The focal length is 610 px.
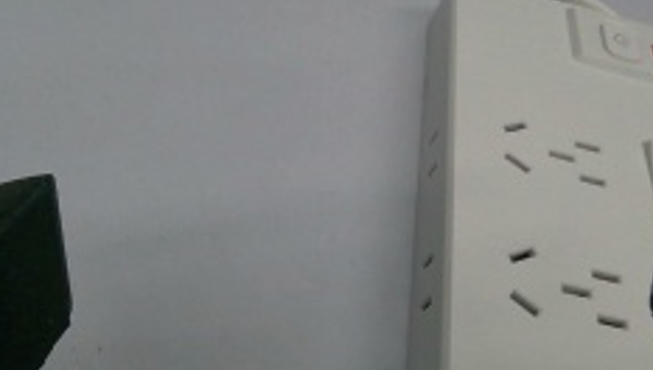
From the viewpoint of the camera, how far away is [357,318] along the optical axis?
0.165 meters

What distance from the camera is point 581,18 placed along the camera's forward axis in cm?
21.9

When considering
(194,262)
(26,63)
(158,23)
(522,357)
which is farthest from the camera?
(158,23)

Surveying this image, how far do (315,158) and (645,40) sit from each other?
12.9 centimetres

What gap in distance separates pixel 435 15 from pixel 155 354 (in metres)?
0.156

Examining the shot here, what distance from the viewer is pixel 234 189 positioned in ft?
0.589

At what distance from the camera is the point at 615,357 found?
5.75 inches

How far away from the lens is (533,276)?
0.507 ft

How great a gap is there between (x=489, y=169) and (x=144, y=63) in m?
0.115

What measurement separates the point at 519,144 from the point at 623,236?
0.038 meters

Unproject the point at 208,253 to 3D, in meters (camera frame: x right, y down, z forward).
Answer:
(-0.032, 0.019, 0.167)

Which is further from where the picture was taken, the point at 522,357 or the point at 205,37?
the point at 205,37

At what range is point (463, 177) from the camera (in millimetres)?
168

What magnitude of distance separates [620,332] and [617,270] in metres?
0.018

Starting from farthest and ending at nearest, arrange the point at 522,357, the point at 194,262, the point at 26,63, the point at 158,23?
1. the point at 158,23
2. the point at 26,63
3. the point at 194,262
4. the point at 522,357

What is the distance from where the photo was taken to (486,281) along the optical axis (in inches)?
5.93

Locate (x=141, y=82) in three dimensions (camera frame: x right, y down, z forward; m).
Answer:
(-0.059, -0.033, 0.195)

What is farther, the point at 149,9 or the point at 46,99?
the point at 149,9

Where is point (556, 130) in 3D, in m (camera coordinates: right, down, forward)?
(0.070, -0.017, 0.186)

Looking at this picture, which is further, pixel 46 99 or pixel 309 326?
pixel 46 99

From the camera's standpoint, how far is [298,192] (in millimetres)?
184

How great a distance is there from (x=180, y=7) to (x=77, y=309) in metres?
0.116

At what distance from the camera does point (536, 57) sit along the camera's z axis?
0.203m
